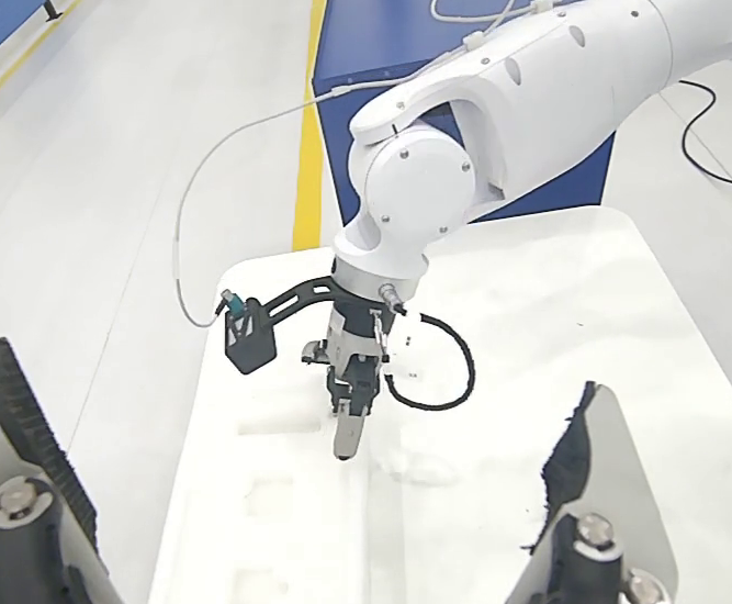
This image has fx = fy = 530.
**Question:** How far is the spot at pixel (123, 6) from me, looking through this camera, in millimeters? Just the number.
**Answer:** 4299

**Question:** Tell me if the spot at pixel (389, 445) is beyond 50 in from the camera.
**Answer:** No

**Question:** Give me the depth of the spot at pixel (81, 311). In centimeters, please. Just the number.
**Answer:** 172.3

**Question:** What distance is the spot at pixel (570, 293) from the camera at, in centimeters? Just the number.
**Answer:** 68.4

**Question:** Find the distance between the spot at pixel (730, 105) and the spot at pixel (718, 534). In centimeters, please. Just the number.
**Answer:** 203.4

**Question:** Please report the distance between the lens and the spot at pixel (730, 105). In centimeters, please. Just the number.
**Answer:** 200.4

